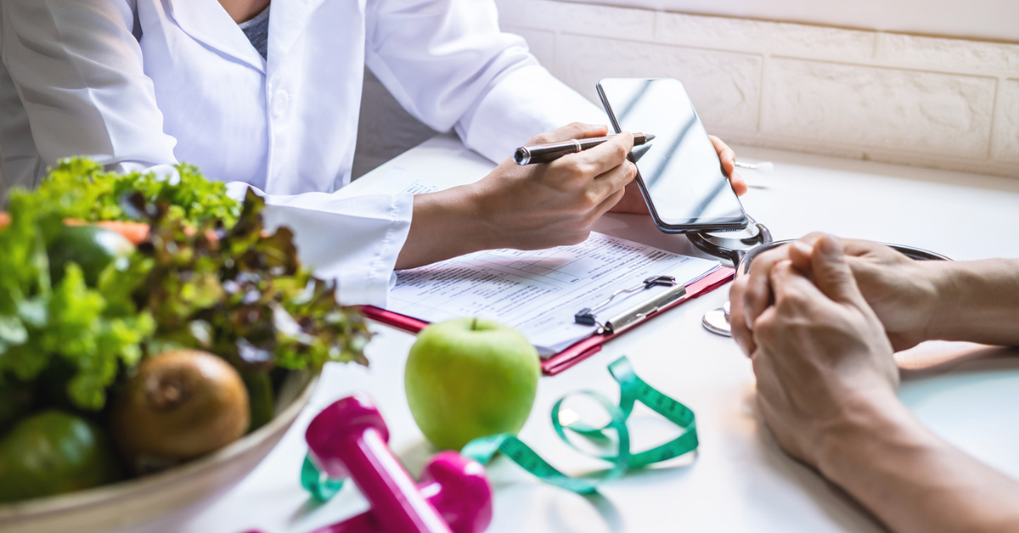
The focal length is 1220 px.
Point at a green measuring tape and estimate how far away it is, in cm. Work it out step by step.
Position in the image: (576, 427)
Endpoints: (306, 488), (692, 415)
Apparent size = sqrt((692 - 306)**2 + (488 - 415)**2) = 393 px
Actual size ~ 22.9 cm
Depth = focal length * actual size / apparent size = 1220 * 22.9 / 393 = 71.1 cm
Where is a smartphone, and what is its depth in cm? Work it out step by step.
Position in the image: (672, 155)
Endpoints: (626, 77), (715, 228)
Apparent size = sqrt((715 - 626)**2 + (228 - 77)**2) = 175 px
Actual size ~ 15.2 cm
Depth = focal length * actual size / apparent size = 1220 * 15.2 / 175 = 106.0 cm
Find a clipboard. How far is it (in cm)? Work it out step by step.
Position in the image: (584, 344)
Endpoints: (367, 316), (730, 279)
Apparent size = sqrt((730 - 367)**2 + (316 - 279)**2) = 365 px
Actual size ~ 25.8 cm
Depth = focal length * actual size / apparent size = 1220 * 25.8 / 365 = 86.2 cm
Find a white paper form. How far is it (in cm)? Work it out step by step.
Position in the image: (533, 280)
Endpoints: (398, 272), (717, 268)
Apparent size = sqrt((717 - 398)**2 + (272 - 268)**2) = 319 px
Actual size ~ 24.5 cm
Depth = focal length * actual size / apparent size = 1220 * 24.5 / 319 = 93.7 cm
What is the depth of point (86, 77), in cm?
95.4
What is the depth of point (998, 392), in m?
0.79
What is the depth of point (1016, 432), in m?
0.76
